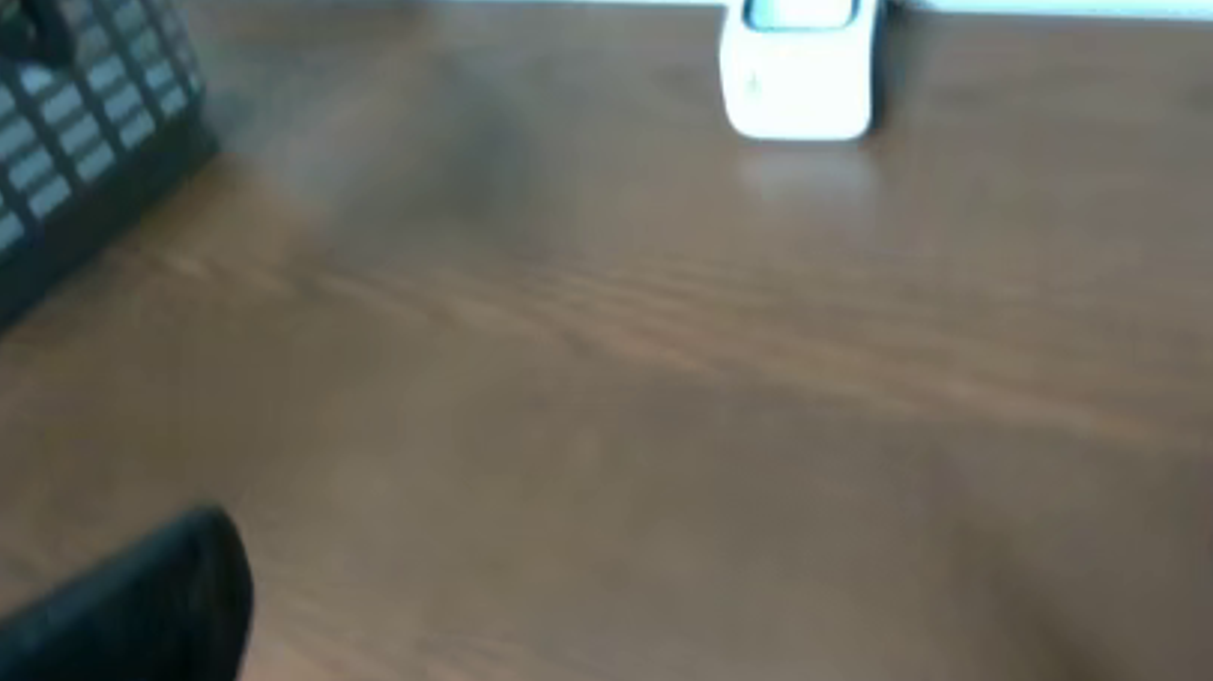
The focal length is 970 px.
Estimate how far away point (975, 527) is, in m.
0.377
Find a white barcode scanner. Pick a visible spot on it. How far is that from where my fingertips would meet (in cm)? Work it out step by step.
Where the fingertips would meet: at (702, 563), depth ≈ 9.5 cm
White barcode scanner: at (805, 16), depth ≈ 57.9 cm
Forward = object depth − fingertip depth = 57.9 − 9.5 = 48.4 cm
Right of the fingertips ≈ 6.0 cm
Down from the fingertips ≈ -14.9 cm
Straight-line distance = √(forward² + right² + down²) = √(48.4² + 6.0² + (-14.9)²) = 51.0 cm
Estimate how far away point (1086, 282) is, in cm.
46.5
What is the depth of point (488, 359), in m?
0.496
